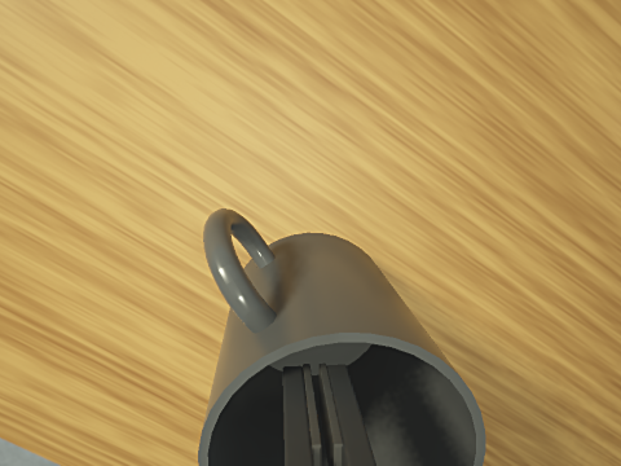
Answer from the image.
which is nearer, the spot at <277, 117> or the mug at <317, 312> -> the mug at <317, 312>
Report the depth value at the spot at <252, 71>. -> approximately 0.191 m
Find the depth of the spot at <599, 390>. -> approximately 0.260 m
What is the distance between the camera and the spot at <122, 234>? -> approximately 0.205 m
